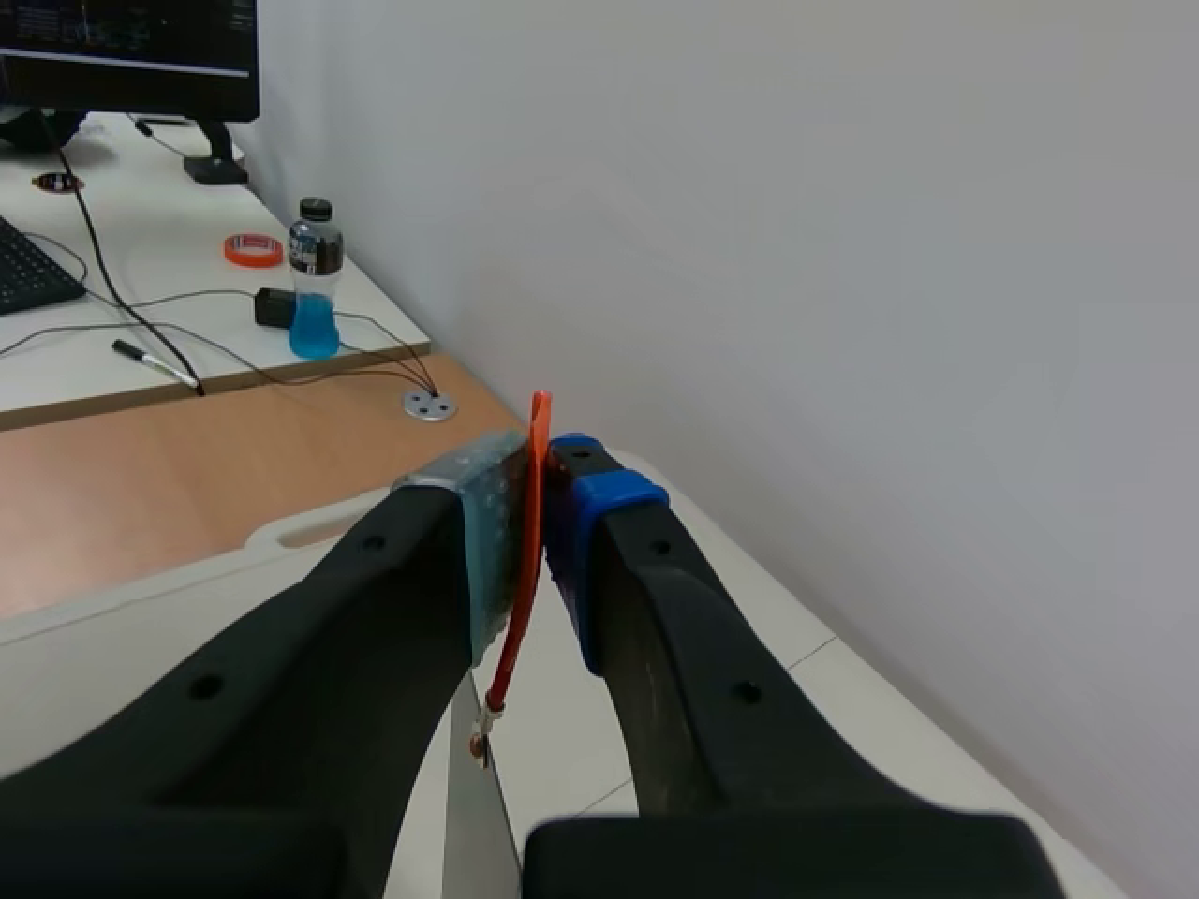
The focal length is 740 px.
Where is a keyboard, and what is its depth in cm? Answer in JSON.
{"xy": [34, 281], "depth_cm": 98.8}
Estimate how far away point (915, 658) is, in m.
0.69
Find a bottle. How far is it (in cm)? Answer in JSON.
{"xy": [313, 242], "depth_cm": 94.0}
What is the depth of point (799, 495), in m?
0.73
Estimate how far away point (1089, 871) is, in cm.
46.1
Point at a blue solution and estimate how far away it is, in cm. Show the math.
Pixel: (313, 338)
Endpoints: (313, 294), (313, 358)
Apparent size = 358 - 294 = 64 px
True size: about 8.9 cm
Distance = focal length * true size / apparent size = 740 * 8.9 / 64 = 102.9 cm
